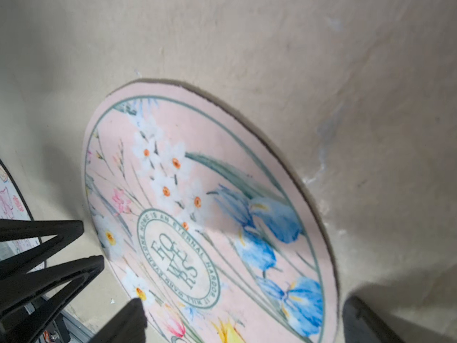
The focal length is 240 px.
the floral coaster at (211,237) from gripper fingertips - 4.1 cm
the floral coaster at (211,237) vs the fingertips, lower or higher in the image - higher
